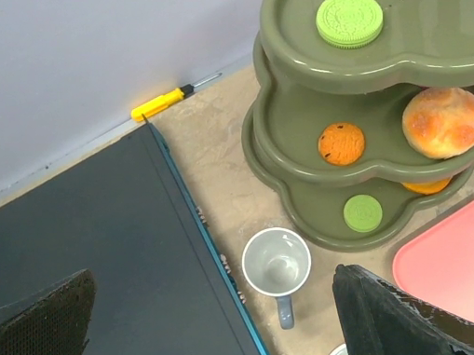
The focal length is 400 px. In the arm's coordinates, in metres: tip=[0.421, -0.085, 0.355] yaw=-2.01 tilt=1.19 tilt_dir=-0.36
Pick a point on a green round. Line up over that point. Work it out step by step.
Green round: pixel (349, 19)
Going straight down, the gripper lands at: (287, 324)
Error right in the image ≈ 0.067 m
Error up in the image ≈ 0.182 m
Image right, in the arm's axes = (cos(yaw), sin(yaw)) = (cos(-2.01), sin(-2.01)) = (-0.425, -0.905)
Image up, in the arm's axes = (-sin(yaw), cos(yaw)) = (0.905, -0.425)
Move = error right * image right + error up * image up = 0.067 * (-0.425, -0.905) + 0.182 * (0.905, -0.425) = (0.136, -0.138) m
Target = tip + move = (0.421, -0.085) + (0.136, -0.138) = (0.557, -0.223) m
Length of the move = sqrt(0.136^2 + (-0.138)^2) = 0.194 m
Lined up to begin with (within 0.02 m)? 0.194 >= 0.02, so no
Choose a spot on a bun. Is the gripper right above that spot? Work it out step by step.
Bun: pixel (445, 115)
Going straight down, the gripper lands at: (287, 324)
Error right in the image ≈ 0.145 m
Error up in the image ≈ 0.155 m
Image right, in the arm's axes = (cos(yaw), sin(yaw)) = (cos(-2.01), sin(-2.01)) = (-0.425, -0.905)
Image up, in the arm's axes = (-sin(yaw), cos(yaw)) = (0.905, -0.425)
Move = error right * image right + error up * image up = 0.145 * (-0.425, -0.905) + 0.155 * (0.905, -0.425) = (0.079, -0.197) m
Target = tip + move = (0.421, -0.085) + (0.079, -0.197) = (0.500, -0.282) m
Length of the move = sqrt(0.079^2 + (-0.197)^2) = 0.212 m
Lined up (within 0.02 m)? 0.212 >= 0.02, so no
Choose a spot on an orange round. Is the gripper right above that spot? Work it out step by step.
Orange round: pixel (341, 142)
Going straight down, the gripper lands at: (287, 324)
Error right in the image ≈ 0.062 m
Error up in the image ≈ 0.152 m
Image right, in the arm's axes = (cos(yaw), sin(yaw)) = (cos(-2.01), sin(-2.01)) = (-0.425, -0.905)
Image up, in the arm's axes = (-sin(yaw), cos(yaw)) = (0.905, -0.425)
Move = error right * image right + error up * image up = 0.062 * (-0.425, -0.905) + 0.152 * (0.905, -0.425) = (0.111, -0.121) m
Target = tip + move = (0.421, -0.085) + (0.111, -0.121) = (0.532, -0.206) m
Length of the move = sqrt(0.111^2 + (-0.121)^2) = 0.164 m
Lined up (within 0.02 m)? 0.164 >= 0.02, so no
